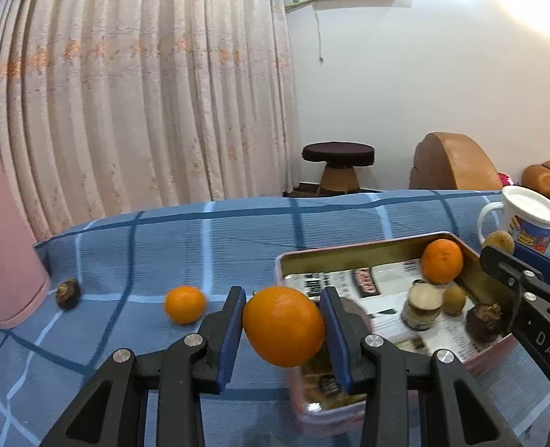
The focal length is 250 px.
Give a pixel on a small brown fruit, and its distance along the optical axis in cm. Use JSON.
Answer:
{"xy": [453, 300], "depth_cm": 17.4}

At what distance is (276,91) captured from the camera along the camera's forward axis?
6.495 feet

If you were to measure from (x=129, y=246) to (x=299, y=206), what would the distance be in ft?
0.735

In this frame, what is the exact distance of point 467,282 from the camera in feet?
0.651

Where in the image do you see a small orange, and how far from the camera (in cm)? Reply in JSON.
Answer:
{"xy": [185, 304], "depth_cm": 20.3}

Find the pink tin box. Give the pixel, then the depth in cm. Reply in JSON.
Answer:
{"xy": [362, 254], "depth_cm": 23.6}

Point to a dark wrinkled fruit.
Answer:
(67, 293)

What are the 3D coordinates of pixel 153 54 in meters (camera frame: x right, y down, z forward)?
(-0.618, -0.853, 0.911)

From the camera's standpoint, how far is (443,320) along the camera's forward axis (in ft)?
0.581

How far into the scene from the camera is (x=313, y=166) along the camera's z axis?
2.544 m

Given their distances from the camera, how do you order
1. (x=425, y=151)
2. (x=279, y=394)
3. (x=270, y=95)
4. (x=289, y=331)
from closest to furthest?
(x=289, y=331) < (x=279, y=394) < (x=425, y=151) < (x=270, y=95)

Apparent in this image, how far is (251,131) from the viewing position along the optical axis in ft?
5.995

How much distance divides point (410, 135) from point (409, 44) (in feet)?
3.056

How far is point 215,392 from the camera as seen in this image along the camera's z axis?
6.5 centimetres

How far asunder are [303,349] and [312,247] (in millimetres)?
182

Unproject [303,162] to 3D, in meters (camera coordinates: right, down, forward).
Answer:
(0.302, -0.653, 2.572)

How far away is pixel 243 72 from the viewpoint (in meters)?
1.574

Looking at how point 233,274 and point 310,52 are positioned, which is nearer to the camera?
point 233,274

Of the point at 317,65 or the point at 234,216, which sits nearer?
the point at 234,216

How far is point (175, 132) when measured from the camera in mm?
1197

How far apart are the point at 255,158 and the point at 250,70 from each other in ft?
2.431
